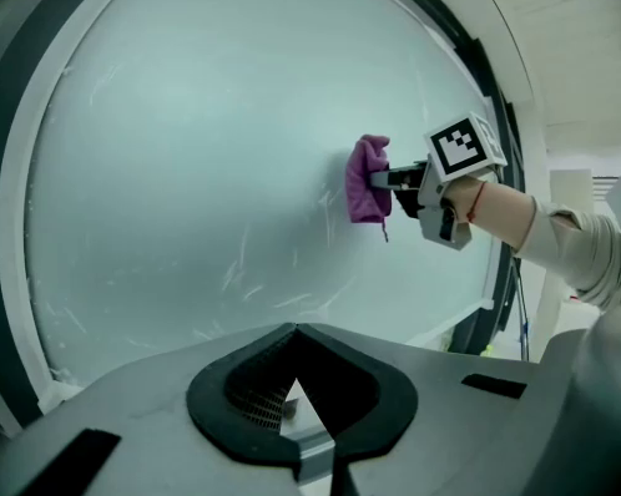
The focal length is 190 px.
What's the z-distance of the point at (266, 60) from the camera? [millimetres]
about 214 millimetres
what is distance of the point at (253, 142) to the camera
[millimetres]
about 231 millimetres
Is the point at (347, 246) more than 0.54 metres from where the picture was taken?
no
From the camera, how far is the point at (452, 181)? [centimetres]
about 19.5 centimetres
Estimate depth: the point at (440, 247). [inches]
about 20.0 inches
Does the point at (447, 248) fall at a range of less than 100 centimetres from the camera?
yes
